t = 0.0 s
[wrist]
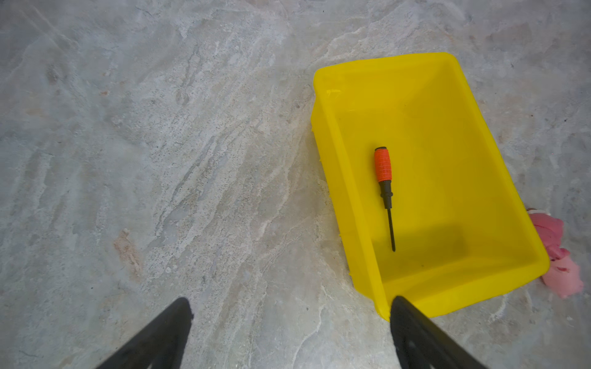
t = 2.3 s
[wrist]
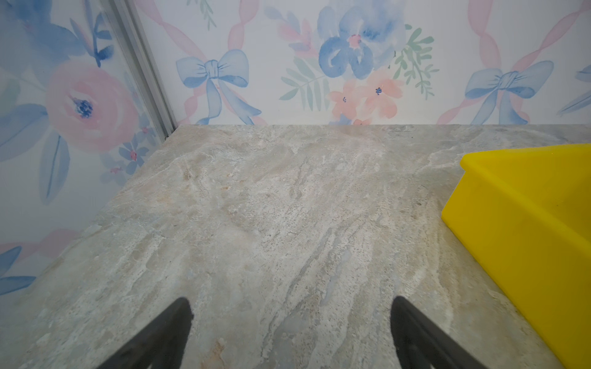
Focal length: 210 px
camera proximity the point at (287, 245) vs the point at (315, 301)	the point at (315, 301)
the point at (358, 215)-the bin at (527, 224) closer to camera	the bin at (527, 224)
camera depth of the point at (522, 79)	39.8cm
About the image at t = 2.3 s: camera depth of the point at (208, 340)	16.5cm
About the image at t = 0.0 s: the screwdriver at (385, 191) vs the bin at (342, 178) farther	the screwdriver
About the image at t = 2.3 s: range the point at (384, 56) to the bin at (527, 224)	34.5cm
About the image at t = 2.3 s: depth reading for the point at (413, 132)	41.1cm
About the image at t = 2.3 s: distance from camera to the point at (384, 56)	38.8cm
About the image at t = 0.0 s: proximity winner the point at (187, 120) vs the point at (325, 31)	the point at (187, 120)
